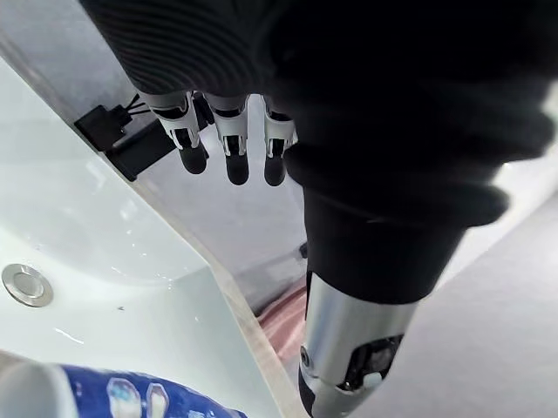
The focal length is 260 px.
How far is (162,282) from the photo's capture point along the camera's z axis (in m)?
0.430

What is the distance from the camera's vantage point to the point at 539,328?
2.803ft

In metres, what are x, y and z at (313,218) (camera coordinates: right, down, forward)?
(0.006, 0.000, 0.061)

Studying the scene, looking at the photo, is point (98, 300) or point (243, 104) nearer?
point (243, 104)

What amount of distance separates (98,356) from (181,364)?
4.03 inches

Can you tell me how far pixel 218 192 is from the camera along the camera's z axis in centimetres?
54.4

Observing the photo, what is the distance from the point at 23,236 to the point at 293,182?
465 millimetres

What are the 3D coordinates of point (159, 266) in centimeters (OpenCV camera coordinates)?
(-20.4, 7.8, 41.8)

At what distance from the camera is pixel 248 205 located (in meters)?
0.591

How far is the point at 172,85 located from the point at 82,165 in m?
0.301

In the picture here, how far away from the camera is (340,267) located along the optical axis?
6.0 centimetres

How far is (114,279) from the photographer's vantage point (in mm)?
368

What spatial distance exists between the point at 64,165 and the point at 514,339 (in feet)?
4.165

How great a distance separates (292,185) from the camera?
0.619 m

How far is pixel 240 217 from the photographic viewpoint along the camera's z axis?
59.4 centimetres

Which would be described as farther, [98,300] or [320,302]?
[98,300]

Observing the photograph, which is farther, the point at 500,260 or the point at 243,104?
the point at 500,260

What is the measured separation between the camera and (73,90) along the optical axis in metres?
0.351

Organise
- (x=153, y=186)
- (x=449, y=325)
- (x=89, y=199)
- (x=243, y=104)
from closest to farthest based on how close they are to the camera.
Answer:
(x=243, y=104) < (x=89, y=199) < (x=153, y=186) < (x=449, y=325)

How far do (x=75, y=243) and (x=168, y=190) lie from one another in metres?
0.185

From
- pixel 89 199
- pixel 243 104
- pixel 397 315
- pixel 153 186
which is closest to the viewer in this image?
pixel 397 315

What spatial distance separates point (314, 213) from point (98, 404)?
7.4cm

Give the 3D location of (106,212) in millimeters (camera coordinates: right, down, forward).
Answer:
(-236, -7, 342)
